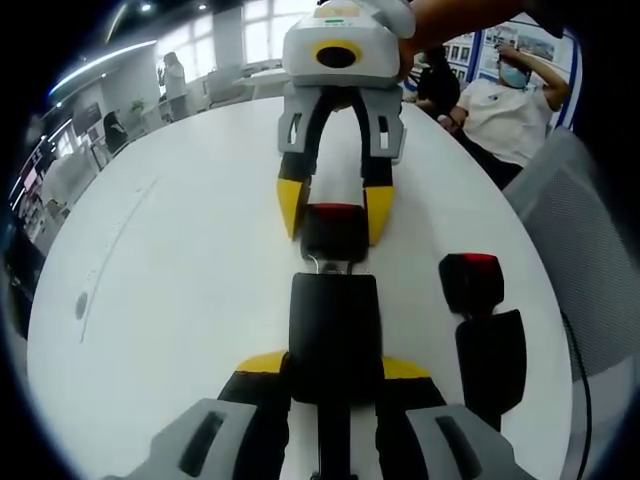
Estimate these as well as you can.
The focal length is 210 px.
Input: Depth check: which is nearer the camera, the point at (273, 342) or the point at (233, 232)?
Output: the point at (273, 342)
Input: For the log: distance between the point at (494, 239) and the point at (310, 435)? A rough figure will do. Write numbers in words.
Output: twenty-six centimetres
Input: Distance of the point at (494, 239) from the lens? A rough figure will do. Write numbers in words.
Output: nineteen centimetres
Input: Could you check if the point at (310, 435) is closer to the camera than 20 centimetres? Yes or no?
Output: yes
